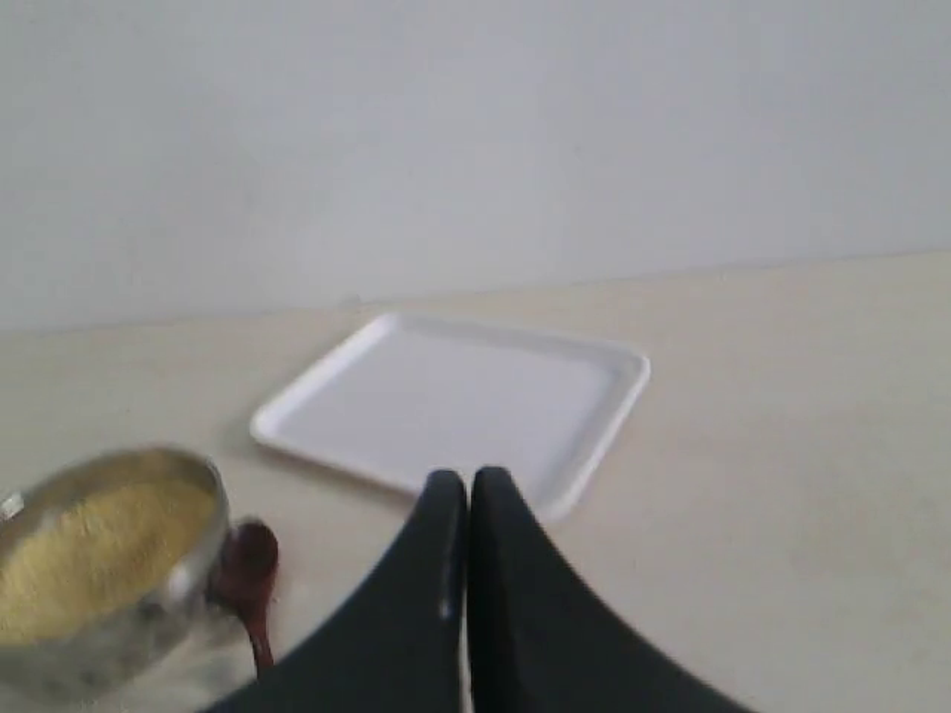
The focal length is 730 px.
### the 3d offset from hand to the metal bowl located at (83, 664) in hand frame
Give it in centimetres. Round it.
left 17; down 18; forward 16

### how far to the spoon from gripper tips in each direction
Give it in centimetres. Round it.
left 12; down 20; forward 23

